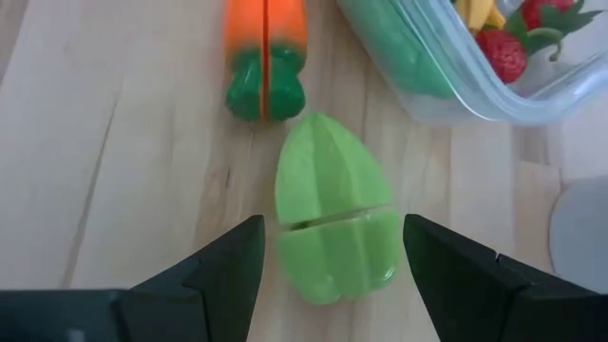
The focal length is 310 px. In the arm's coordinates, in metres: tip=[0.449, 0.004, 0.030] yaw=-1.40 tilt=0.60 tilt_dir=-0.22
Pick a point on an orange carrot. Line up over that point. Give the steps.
Orange carrot: pixel (266, 39)
Where the gripper would land: (329, 226)
Offset right in the picture: about -0.026 m
Offset up in the picture: about 0.075 m
Picture right, in the arm's axes = (cos(yaw), sin(yaw)) = (cos(-1.40), sin(-1.40)) = (0.170, -0.985)
Picture up, in the arm's axes = (-sin(yaw), cos(yaw)) = (0.985, 0.170)
Move = offset right * picture right + offset up * picture up = -0.026 * (0.170, -0.985) + 0.075 * (0.985, 0.170) = (0.069, 0.038) m
Goal = tip + move = (0.449, 0.004) + (0.069, 0.038) = (0.518, 0.042) m
Distance to move = sqrt(0.069^2 + 0.038^2) = 0.079 m
Already lined up (within 0.02 m)? 0.079 >= 0.02, so no
